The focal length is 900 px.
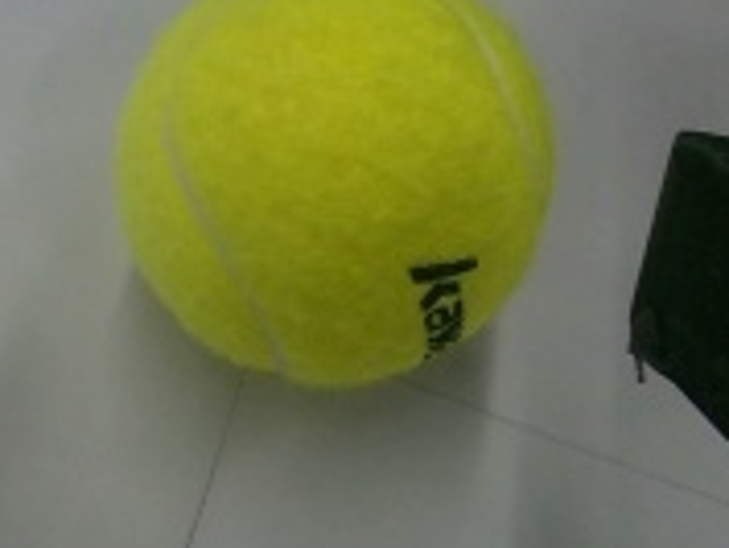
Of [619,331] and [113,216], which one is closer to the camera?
[113,216]

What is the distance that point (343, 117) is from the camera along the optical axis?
0.11m

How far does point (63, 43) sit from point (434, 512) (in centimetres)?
12.1

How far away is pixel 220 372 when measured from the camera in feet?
0.52

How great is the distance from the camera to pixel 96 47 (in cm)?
18.6

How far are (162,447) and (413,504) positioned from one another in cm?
4.4

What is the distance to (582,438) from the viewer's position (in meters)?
0.17

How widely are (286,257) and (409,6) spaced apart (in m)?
0.04

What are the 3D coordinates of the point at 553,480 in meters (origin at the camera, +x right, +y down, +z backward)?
(0.032, 0.036, -0.169)

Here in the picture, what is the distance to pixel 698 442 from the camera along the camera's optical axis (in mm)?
183

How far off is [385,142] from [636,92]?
0.13 m

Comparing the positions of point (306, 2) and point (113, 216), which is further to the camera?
point (113, 216)

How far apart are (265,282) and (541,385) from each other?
7.8 cm

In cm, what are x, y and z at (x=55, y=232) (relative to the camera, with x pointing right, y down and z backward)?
(-5.8, -0.8, -16.0)

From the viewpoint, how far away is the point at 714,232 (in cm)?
7.8

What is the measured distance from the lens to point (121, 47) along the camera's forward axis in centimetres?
18.8

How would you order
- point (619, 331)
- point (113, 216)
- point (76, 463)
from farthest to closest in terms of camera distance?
point (619, 331), point (113, 216), point (76, 463)

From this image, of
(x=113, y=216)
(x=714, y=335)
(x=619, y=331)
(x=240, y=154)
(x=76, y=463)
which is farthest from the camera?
(x=619, y=331)

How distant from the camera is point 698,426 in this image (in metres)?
0.18

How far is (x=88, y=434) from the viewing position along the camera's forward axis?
0.14 m

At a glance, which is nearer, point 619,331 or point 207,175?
point 207,175

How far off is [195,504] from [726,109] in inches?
6.49

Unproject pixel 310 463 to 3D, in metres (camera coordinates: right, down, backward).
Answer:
(-0.010, 0.032, -0.154)
